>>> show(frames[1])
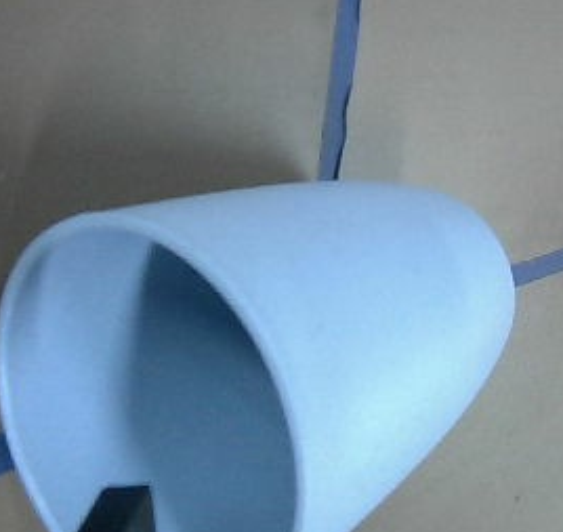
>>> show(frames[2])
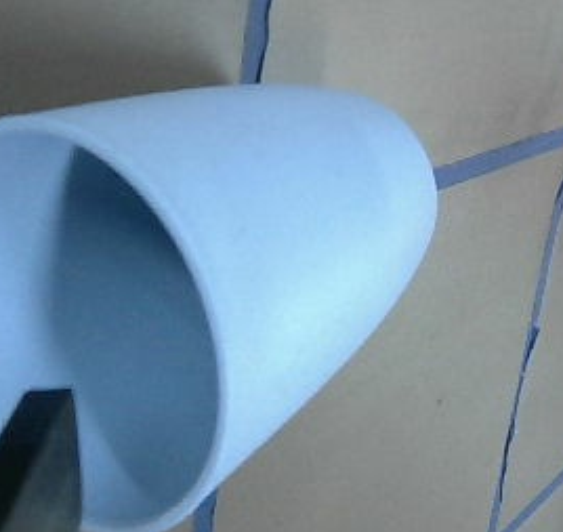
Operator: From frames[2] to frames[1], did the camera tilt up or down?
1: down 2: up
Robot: 2: up
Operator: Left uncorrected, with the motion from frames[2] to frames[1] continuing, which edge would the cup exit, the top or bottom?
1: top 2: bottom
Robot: 2: bottom
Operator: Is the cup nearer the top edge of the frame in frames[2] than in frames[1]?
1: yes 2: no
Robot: 1: yes
